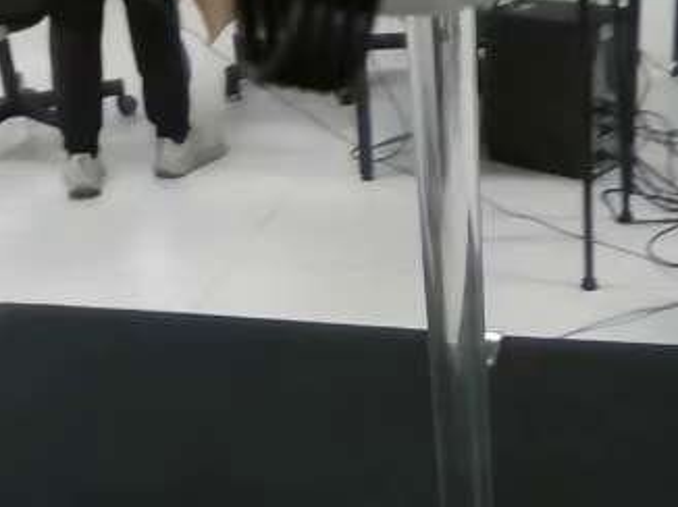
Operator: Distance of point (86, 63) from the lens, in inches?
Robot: 121.8in
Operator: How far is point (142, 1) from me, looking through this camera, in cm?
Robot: 297.0cm
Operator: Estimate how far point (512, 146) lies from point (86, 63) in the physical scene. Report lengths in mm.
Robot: 1047mm
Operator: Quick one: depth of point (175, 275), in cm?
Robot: 268.6cm
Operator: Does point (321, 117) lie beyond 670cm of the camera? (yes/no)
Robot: no
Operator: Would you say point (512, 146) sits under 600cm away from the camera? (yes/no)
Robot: yes
